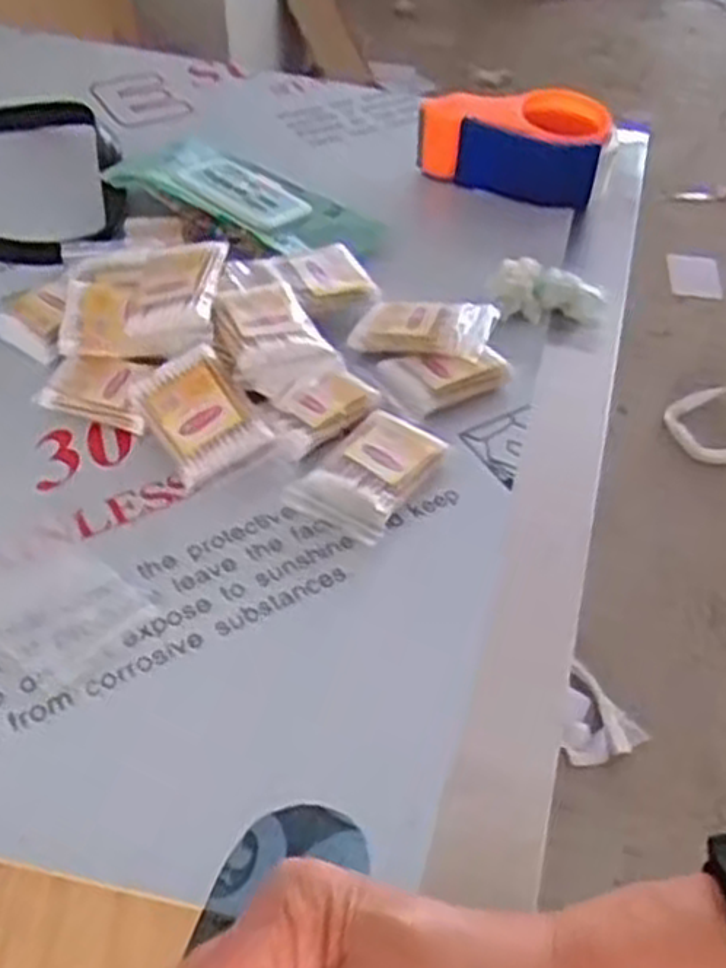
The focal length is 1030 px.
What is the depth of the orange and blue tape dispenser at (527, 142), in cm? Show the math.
Edges: (418, 115), (599, 158)
Physical span ≈ 15.9 cm
Apparent span = √((599 - 418)² + (158 - 115)²) = 186 px
Depth = focal length · physical span / apparent span = 1030 · 15.9 / 186 = 88.0 cm
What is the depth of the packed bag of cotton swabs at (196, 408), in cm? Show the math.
Edges: (165, 363), (232, 468)
Physical span ≈ 7.5 cm
Apparent span = √((232 - 165)² + (468 - 363)²) = 125 px
Depth = focal length · physical span / apparent span = 1030 · 7.5 / 125 = 61.8 cm
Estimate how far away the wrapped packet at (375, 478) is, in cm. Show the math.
Edges: (409, 422), (323, 522)
Physical span ≈ 8.0 cm
Apparent span = √((409 - 323)² + (522 - 422)²) = 132 px
Depth = focal length · physical span / apparent span = 1030 · 8.0 / 132 = 62.4 cm
